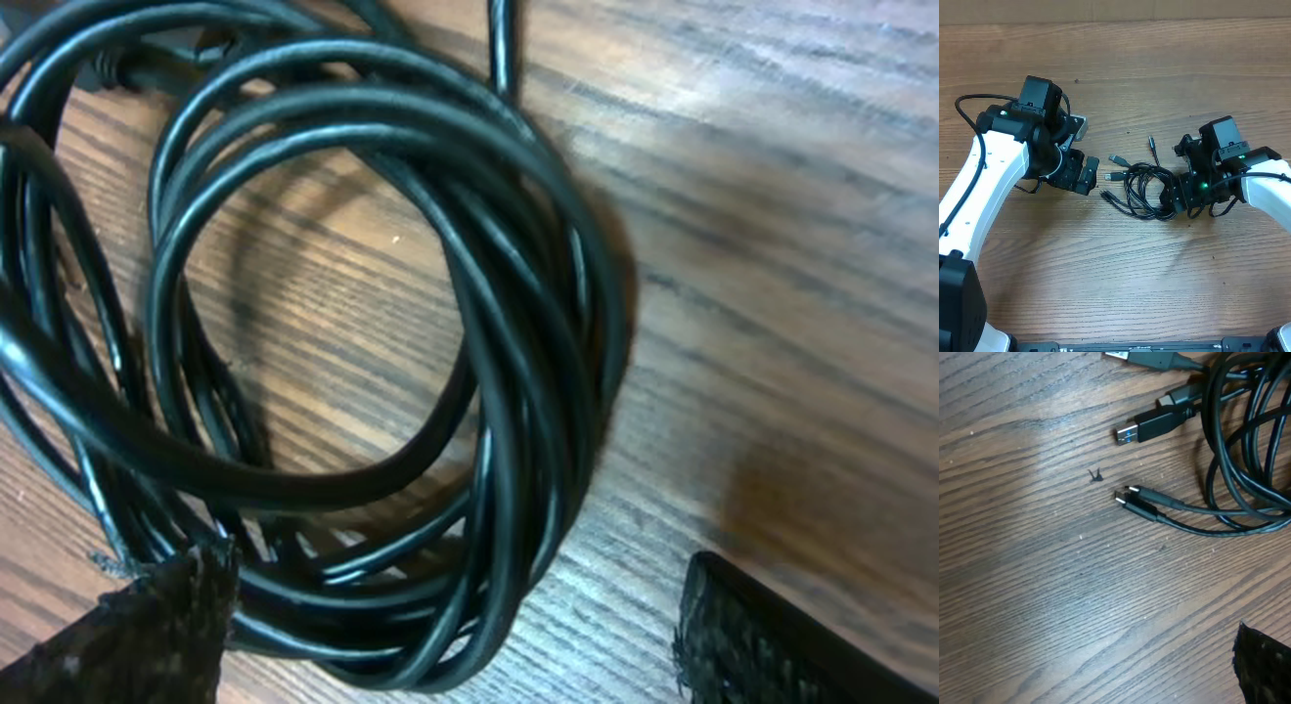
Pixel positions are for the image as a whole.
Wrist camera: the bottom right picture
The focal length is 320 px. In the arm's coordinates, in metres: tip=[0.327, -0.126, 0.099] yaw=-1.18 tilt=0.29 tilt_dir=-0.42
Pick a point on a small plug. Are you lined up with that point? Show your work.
Small plug: pixel (1131, 498)
Going straight down, the gripper lands at: (1047, 539)
Offset right in the image ~ 0.052 m
Offset up in the image ~ 0.025 m
Image right, in the arm's axes = (cos(yaw), sin(yaw)) = (cos(-1.18), sin(-1.18)) = (0.381, -0.925)
Image up, in the arm's axes = (-sin(yaw), cos(yaw)) = (0.925, 0.381)
Move = offset right * image right + offset up * image up = 0.052 * (0.381, -0.925) + 0.025 * (0.925, 0.381) = (0.043, -0.039) m
New position = tip + move = (0.327, -0.126) + (0.043, -0.039) = (0.370, -0.165) m
Length of the move = sqrt(0.043**2 + (-0.039)**2) = 0.058 m
Lined up (within 0.02 m)? 0.058 >= 0.02, so no
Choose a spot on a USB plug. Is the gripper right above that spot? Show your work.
USB plug: pixel (1149, 427)
Going straight down, the gripper lands at: (1047, 539)
Offset right in the image ~ 0.059 m
Offset up in the image ~ 0.068 m
Image right, in the arm's axes = (cos(yaw), sin(yaw)) = (cos(-1.18), sin(-1.18)) = (0.381, -0.925)
Image up, in the arm's axes = (-sin(yaw), cos(yaw)) = (0.925, 0.381)
Move = offset right * image right + offset up * image up = 0.059 * (0.381, -0.925) + 0.068 * (0.925, 0.381) = (0.085, -0.029) m
New position = tip + move = (0.327, -0.126) + (0.085, -0.029) = (0.412, -0.155) m
Length of the move = sqrt(0.085**2 + (-0.029)**2) = 0.090 m
Lined up (within 0.02 m)? 0.090 >= 0.02, so no
